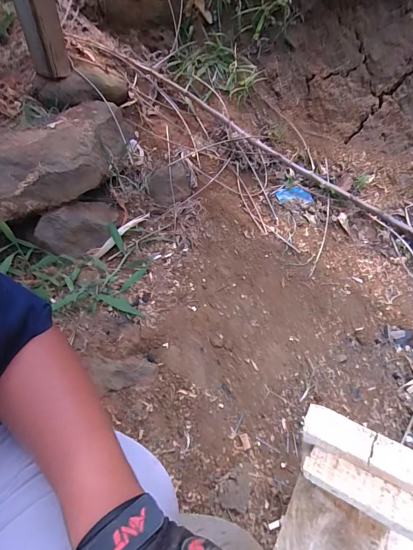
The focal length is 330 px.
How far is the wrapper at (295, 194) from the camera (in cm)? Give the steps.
Endpoints: (274, 195), (311, 195)
True span ≈ 9.8 cm
Span in pixels = 311 - 274 = 37 px
Distance = focal length · true span / span in pixels = 330 · 9.8 / 37 = 87.4 cm
